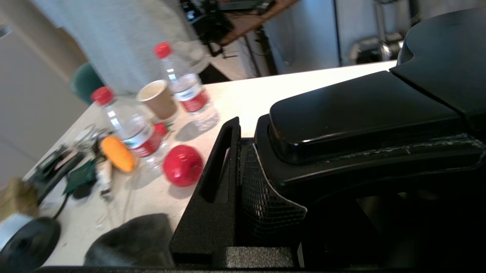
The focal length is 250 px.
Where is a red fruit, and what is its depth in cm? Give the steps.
Location: (183, 162)
Edges: (174, 184), (192, 147)
Apparent size = √((192 - 174)² + (184 - 147)²) = 41 px
Real size ≈ 7.6 cm
Distance = focal length × real size / apparent size = 250 × 7.6 / 41 = 46.3 cm
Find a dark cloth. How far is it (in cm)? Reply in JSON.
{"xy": [211, 76], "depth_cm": 84.3}
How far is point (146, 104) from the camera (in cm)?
62.1
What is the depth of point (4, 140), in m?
1.445
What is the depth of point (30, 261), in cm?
48.0
